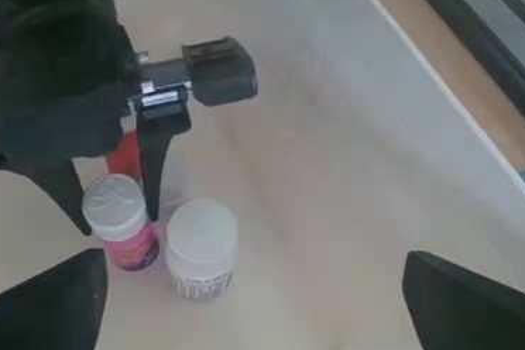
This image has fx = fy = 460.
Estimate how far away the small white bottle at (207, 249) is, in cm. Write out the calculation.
True span ≈ 4.6 cm
Edges: (164, 249), (237, 249)
Span in the image = 237 - 164 = 73 px
Depth = focal length × true span / span in the image = 460 × 4.6 / 73 = 29.0 cm
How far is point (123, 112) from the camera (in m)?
0.188
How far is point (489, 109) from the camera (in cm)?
45.6
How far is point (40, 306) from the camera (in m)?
0.077
